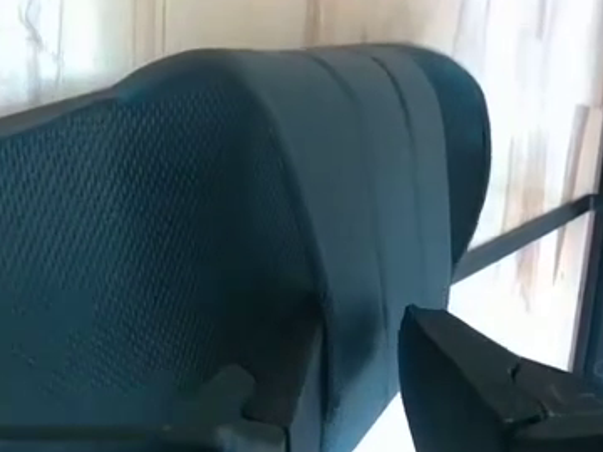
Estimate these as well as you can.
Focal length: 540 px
Distance (pixel <510, 285>, pixel <200, 161>) (m) = 0.217
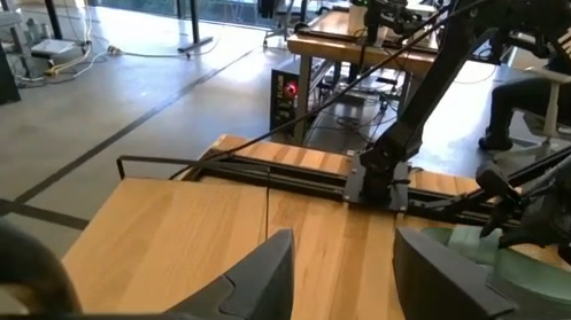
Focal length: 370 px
Distance (pixel <140, 41>, pixel <22, 49>) (m) = 1.540
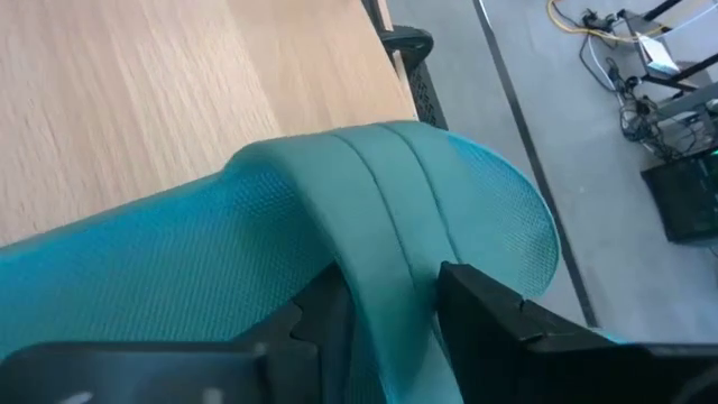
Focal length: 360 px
Distance (pixel <700, 92>, pixel <456, 336>) (m) = 3.103
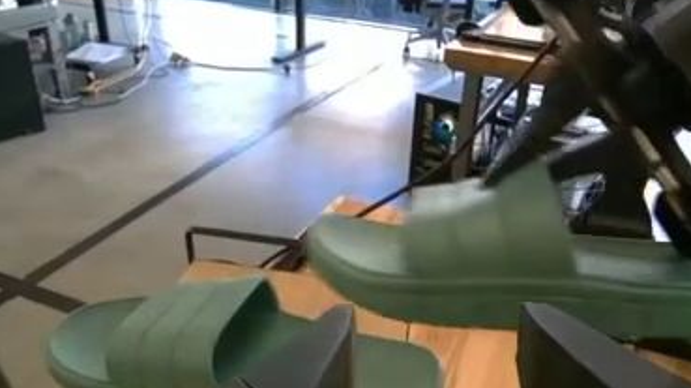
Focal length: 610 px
Distance (pixel <583, 362>, pixel <147, 345>) (m) = 0.350
